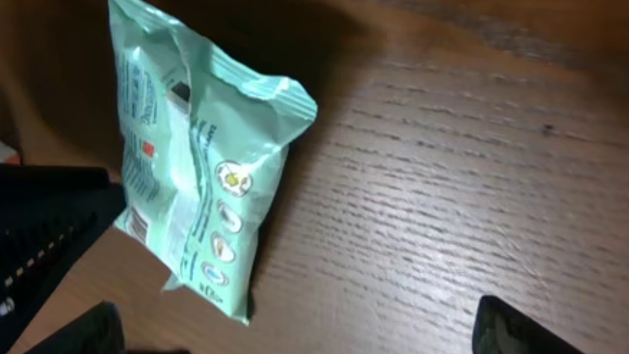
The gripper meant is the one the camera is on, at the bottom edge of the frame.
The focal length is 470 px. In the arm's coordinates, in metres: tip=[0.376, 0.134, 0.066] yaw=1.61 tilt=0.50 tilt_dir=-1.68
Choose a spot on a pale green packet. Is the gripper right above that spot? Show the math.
Pale green packet: at (213, 118)
Going straight down, the gripper lands at: (402, 201)
Error right in the image ~ -0.052 m
Error up in the image ~ 0.029 m
Image right, in the arm's axes = (cos(yaw), sin(yaw)) = (cos(1.61), sin(1.61)) = (-0.039, 0.999)
Image up, in the arm's axes = (-sin(yaw), cos(yaw)) = (-0.999, -0.039)
Move = error right * image right + error up * image up = -0.052 * (-0.039, 0.999) + 0.029 * (-0.999, -0.039) = (-0.027, -0.053) m
Goal = tip + move = (0.376, 0.134) + (-0.027, -0.053) = (0.349, 0.081) m
Length of the move = sqrt((-0.027)**2 + (-0.053)**2) = 0.059 m
Lined up (within 0.02 m)? 0.059 >= 0.02, so no
